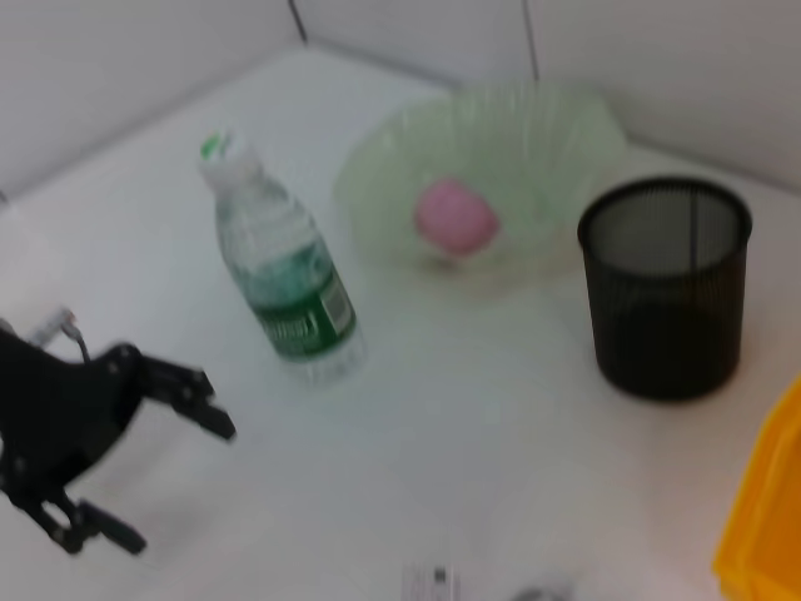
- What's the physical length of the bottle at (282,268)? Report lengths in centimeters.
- 17.4 centimeters
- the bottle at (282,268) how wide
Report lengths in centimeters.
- 5.9 centimeters
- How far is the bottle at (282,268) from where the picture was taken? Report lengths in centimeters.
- 43.6 centimeters
